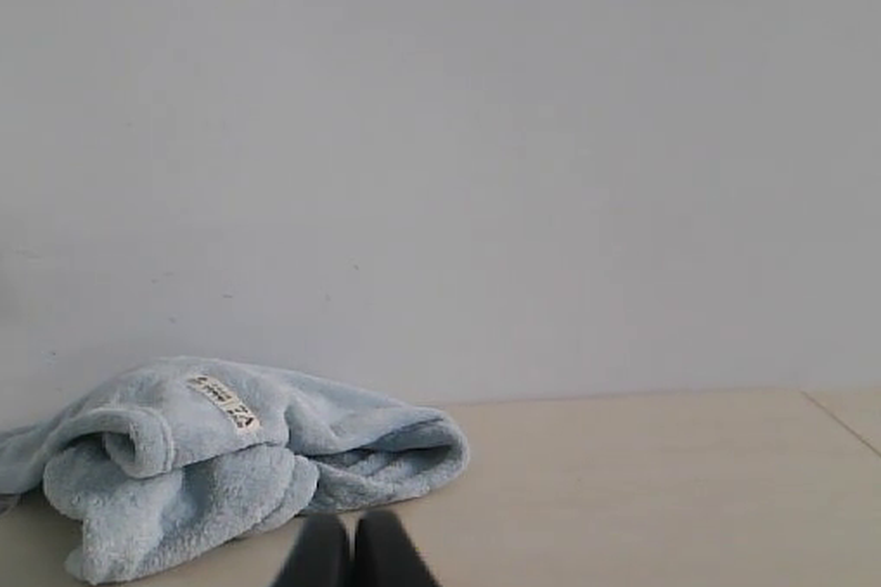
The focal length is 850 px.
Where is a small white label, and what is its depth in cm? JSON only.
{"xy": [212, 388], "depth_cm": 52.1}
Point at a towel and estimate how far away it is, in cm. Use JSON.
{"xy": [192, 454], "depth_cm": 47.8}
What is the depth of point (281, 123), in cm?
61.0
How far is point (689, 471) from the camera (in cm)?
58.6
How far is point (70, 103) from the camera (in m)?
0.603
